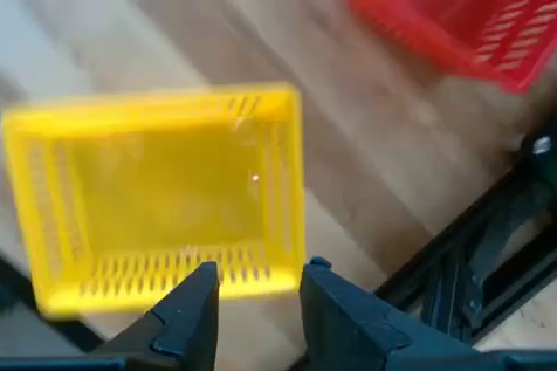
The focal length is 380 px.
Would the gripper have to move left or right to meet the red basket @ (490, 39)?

Right, I think.

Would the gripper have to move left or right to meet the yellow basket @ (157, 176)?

Left, I think.

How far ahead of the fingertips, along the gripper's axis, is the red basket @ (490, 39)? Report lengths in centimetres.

Around 16.9 centimetres to go.

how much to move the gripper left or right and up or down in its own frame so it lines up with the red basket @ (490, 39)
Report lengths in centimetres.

Go 16.0 centimetres right and 7.5 centimetres up.

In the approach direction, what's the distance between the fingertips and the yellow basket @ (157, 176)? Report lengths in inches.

Close to 6.1 inches.

